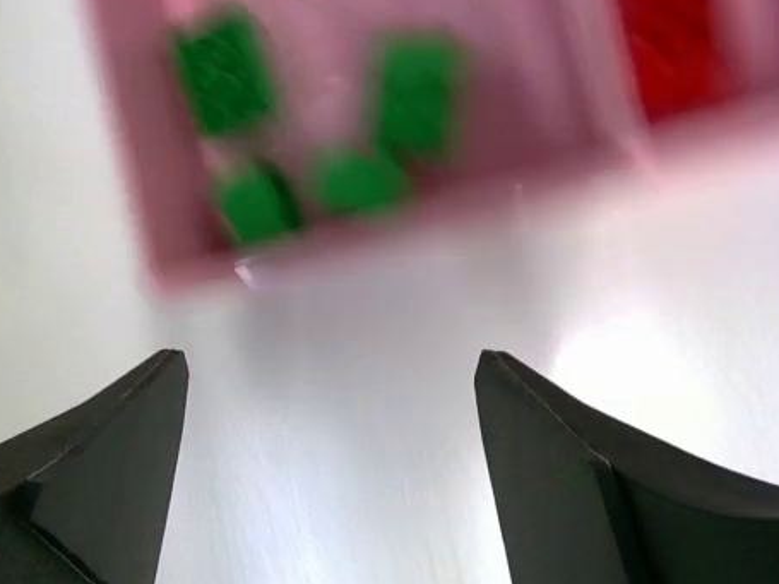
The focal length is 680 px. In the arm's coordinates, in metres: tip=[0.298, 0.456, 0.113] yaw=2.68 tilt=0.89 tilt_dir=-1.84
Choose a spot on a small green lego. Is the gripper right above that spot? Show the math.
Small green lego: pixel (221, 60)
Going straight down, the gripper lands at: (401, 325)
Offset right in the image ~ -0.066 m
Offset up in the image ~ 0.103 m
Image right, in the arm's axes = (cos(yaw), sin(yaw)) = (cos(2.68), sin(2.68)) = (-0.895, 0.445)
Image up, in the arm's axes = (-sin(yaw), cos(yaw)) = (-0.445, -0.895)
Move = offset right * image right + offset up * image up = -0.066 * (-0.895, 0.445) + 0.103 * (-0.445, -0.895) = (0.013, -0.122) m
Goal = tip + move = (0.298, 0.456) + (0.013, -0.122) = (0.311, 0.334) m
Length of the move = sqrt(0.013**2 + (-0.122)**2) = 0.123 m
Lined up (within 0.02 m)? 0.123 >= 0.02, so no
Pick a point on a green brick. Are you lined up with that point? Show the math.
Green brick: pixel (255, 199)
Going straight down, the gripper lands at: (401, 325)
Offset right in the image ~ -0.051 m
Offset up in the image ~ 0.048 m
Image right, in the arm's axes = (cos(yaw), sin(yaw)) = (cos(2.68), sin(2.68)) = (-0.895, 0.445)
Image up, in the arm's axes = (-sin(yaw), cos(yaw)) = (-0.445, -0.895)
Move = offset right * image right + offset up * image up = -0.051 * (-0.895, 0.445) + 0.048 * (-0.445, -0.895) = (0.024, -0.066) m
Goal = tip + move = (0.298, 0.456) + (0.024, -0.066) = (0.322, 0.390) m
Length of the move = sqrt(0.024**2 + (-0.066)**2) = 0.070 m
Lined up (within 0.02 m)? 0.070 >= 0.02, so no
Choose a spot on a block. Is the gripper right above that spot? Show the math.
Block: pixel (420, 65)
Going straight down, the gripper lands at: (401, 325)
Offset right in the image ~ 0.010 m
Offset up in the image ~ 0.099 m
Image right, in the arm's axes = (cos(yaw), sin(yaw)) = (cos(2.68), sin(2.68)) = (-0.895, 0.445)
Image up, in the arm's axes = (-sin(yaw), cos(yaw)) = (-0.445, -0.895)
Move = offset right * image right + offset up * image up = 0.010 * (-0.895, 0.445) + 0.099 * (-0.445, -0.895) = (-0.053, -0.084) m
Goal = tip + move = (0.298, 0.456) + (-0.053, -0.084) = (0.245, 0.372) m
Length of the move = sqrt((-0.053)**2 + (-0.084)**2) = 0.099 m
Lined up (within 0.02 m)? 0.099 >= 0.02, so no
